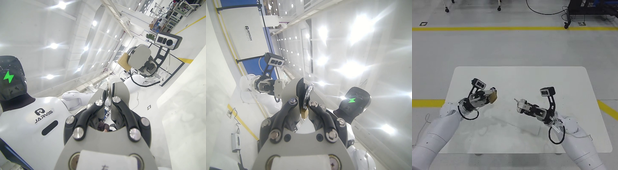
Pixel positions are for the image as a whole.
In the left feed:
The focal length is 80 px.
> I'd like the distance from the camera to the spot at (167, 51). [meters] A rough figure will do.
0.2 m
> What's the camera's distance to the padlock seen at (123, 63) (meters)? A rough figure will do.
0.2 m
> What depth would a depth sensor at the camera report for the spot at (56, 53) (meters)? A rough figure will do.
3.1 m
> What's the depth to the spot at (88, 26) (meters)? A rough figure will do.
3.4 m
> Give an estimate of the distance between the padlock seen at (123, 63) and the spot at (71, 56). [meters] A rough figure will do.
4.0 m
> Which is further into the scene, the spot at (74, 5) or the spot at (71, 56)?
the spot at (71, 56)
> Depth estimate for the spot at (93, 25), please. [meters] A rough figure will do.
3.6 m
